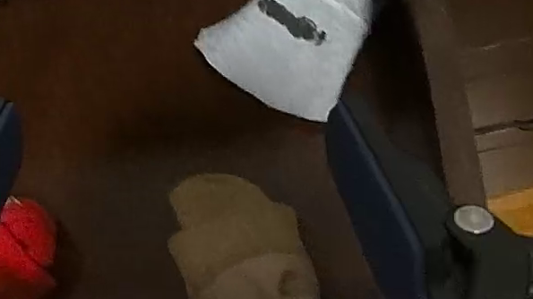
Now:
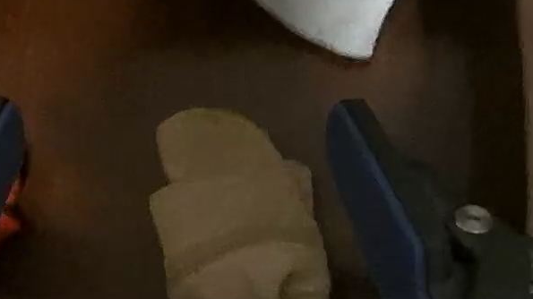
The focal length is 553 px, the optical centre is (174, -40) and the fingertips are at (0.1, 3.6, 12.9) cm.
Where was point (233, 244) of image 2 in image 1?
[239, 258]
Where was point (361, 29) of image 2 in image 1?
[322, 100]
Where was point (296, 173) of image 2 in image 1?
[284, 211]
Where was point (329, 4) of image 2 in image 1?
[296, 83]
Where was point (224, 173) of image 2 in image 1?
[227, 215]
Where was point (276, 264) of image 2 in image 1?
[274, 265]
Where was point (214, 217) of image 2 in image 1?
[222, 243]
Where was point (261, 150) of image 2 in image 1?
[254, 198]
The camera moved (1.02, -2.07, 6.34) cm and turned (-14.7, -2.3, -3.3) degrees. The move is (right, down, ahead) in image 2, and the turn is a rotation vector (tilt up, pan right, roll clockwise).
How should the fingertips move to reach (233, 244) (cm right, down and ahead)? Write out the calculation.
Same point in image 1: (239, 258)
Lens distortion: too large to triangulate
Estimated depth ≈ 15.5 cm
Right of the camera ≈ 1.8 cm
Down from the camera ≈ 8.9 cm
From the fingertips = (right, down, depth) - fingertips = (1.8, 8.9, 15.5) - (0.1, 3.6, 12.9) = (1.7, 5.3, 2.6) cm
Between the fingers? no
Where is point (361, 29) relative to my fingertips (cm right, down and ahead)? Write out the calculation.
Same point in image 1: (322, 100)
Lens distortion: too large to triangulate
Estimated depth ≈ 20.0 cm
Right of the camera ≈ 7.1 cm
Down from the camera ≈ 2.6 cm
From the fingertips = (right, down, depth) - fingertips = (7.1, 2.6, 20.0) - (0.1, 3.6, 12.9) = (7.0, -1.0, 7.1) cm
Between the fingers? no
